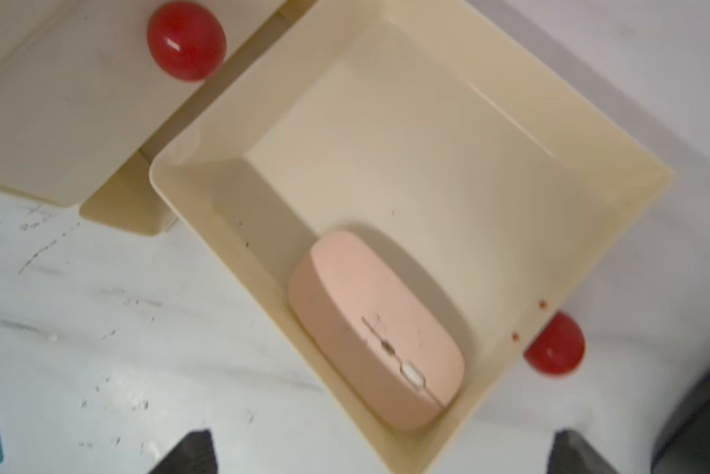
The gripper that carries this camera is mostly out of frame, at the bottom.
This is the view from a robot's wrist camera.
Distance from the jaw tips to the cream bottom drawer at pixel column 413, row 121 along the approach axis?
Around 22.1 cm
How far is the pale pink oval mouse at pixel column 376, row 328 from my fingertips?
Around 14.1 cm
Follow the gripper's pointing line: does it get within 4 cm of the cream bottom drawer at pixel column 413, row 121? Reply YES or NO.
YES
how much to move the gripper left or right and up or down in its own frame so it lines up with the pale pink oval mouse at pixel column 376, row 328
0.4 cm left, 7.1 cm down
